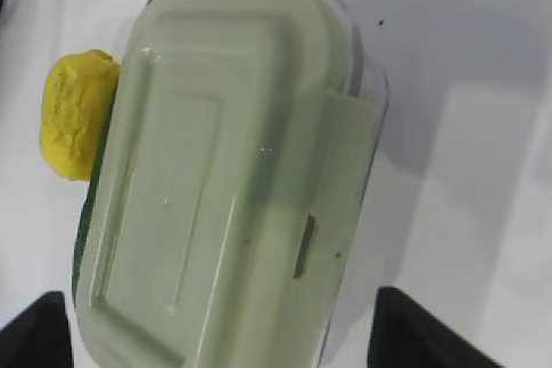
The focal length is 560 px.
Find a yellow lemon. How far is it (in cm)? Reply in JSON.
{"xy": [81, 82], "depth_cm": 28.0}
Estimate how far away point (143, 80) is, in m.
0.203
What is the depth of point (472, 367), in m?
0.086
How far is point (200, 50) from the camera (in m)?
0.180
